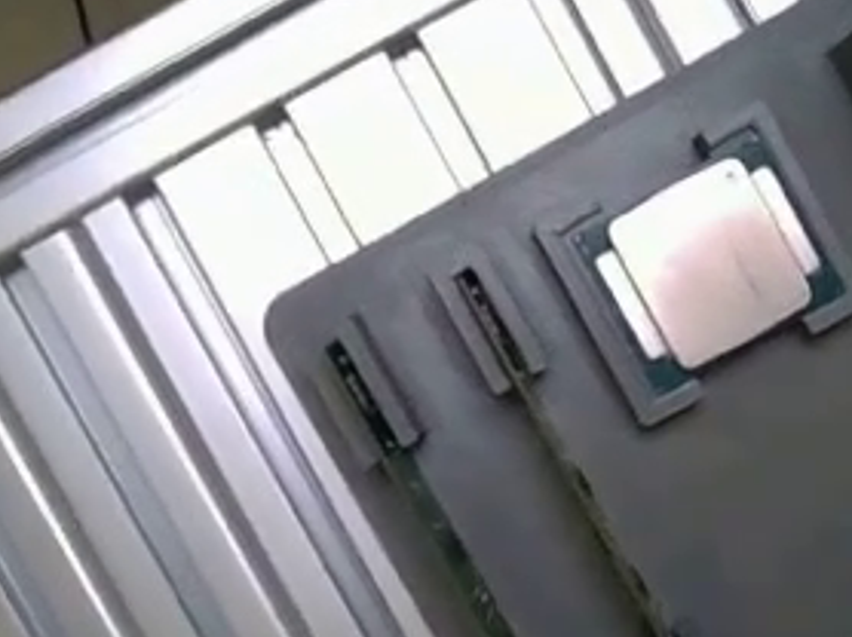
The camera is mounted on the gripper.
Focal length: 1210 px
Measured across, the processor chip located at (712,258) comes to 0.049 meters.
